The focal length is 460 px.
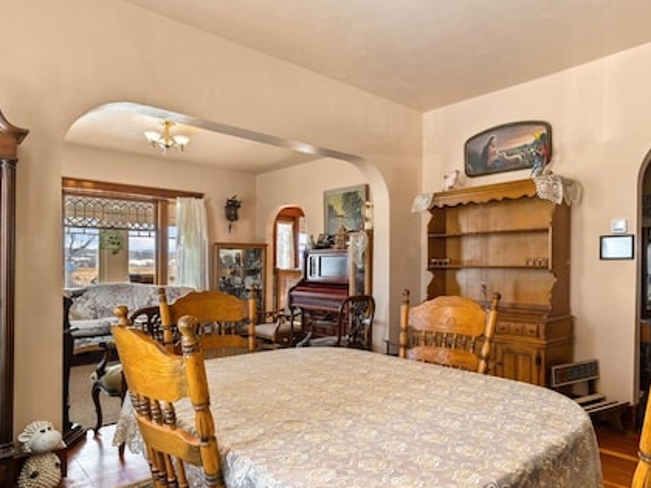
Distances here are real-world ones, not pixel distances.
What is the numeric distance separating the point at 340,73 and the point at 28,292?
8.91 feet

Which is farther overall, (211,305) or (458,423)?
(211,305)

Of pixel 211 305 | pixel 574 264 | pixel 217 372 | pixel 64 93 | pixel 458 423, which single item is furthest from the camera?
pixel 574 264

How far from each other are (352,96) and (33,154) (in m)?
2.49

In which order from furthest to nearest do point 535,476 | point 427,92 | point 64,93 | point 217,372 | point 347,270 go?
point 347,270
point 427,92
point 64,93
point 217,372
point 535,476

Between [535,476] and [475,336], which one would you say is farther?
[475,336]

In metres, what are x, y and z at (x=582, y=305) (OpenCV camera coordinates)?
(2.08, 0.50, 3.48)

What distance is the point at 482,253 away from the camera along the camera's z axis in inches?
164

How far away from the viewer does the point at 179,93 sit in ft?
10.7

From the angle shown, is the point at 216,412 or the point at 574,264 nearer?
the point at 216,412

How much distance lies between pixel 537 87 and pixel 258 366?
336 cm

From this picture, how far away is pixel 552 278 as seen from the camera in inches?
139

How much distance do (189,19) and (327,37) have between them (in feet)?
2.98

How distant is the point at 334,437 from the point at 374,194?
12.2 feet

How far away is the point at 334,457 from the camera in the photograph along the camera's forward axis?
3.23 ft

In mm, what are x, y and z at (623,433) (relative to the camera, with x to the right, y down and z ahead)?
(2212, 1403, 3100)

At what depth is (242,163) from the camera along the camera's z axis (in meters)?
7.19

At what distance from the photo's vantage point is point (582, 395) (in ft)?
11.0

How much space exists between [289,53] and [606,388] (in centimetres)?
356

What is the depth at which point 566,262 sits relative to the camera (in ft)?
11.6

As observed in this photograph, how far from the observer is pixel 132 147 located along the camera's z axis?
6.51m

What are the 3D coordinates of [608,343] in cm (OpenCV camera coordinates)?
(220, 77, 330)

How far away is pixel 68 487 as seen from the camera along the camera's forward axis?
263 centimetres
